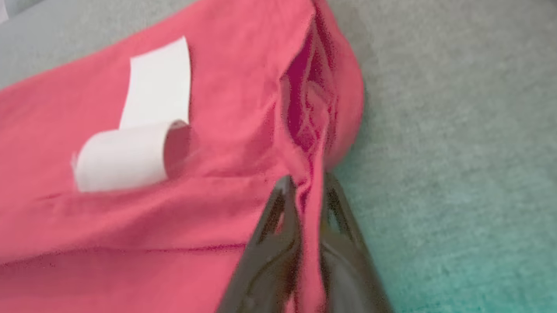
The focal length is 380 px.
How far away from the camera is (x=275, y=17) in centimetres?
12.4

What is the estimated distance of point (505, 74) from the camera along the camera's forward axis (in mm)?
107

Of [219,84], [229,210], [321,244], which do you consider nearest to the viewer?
[321,244]

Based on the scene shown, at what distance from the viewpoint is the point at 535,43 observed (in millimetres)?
108

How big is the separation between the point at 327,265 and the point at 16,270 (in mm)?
107

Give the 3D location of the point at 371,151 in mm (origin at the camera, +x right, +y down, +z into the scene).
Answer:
(27, -2, 109)

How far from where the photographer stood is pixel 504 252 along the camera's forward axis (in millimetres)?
85

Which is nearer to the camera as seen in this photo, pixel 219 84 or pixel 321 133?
pixel 321 133

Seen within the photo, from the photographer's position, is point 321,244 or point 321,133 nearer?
point 321,244

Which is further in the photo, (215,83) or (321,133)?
(215,83)

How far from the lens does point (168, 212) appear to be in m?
0.106

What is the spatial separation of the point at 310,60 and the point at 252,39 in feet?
0.083

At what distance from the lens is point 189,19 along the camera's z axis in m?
0.143

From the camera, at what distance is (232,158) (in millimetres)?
108

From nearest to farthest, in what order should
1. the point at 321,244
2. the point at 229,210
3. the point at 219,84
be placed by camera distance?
the point at 321,244 → the point at 229,210 → the point at 219,84

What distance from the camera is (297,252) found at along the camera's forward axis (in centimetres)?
8.1

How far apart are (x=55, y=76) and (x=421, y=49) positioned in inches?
5.48

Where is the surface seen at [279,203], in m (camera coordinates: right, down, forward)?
(0.000, 0.011, 0.093)

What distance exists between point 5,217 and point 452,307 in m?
0.131

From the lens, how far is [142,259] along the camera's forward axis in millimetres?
111

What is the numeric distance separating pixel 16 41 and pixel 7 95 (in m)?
0.110

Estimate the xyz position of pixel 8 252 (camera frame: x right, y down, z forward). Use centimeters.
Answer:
(-8.1, 2.9, 11.8)
